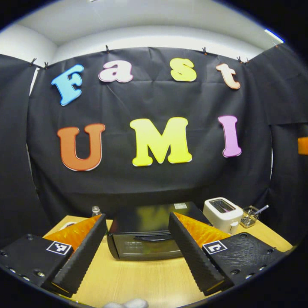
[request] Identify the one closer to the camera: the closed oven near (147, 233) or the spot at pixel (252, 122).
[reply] It's the closed oven near (147, 233).
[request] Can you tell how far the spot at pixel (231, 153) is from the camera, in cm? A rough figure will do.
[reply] Roughly 76 cm from the viewpoint.
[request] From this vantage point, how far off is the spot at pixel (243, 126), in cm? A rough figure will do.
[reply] Looks like 76 cm.
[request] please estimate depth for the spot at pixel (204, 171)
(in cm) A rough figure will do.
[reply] Maybe 74 cm.
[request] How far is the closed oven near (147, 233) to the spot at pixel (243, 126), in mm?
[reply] I'd say 883 mm.
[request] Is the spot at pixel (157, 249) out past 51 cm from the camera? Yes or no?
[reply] no
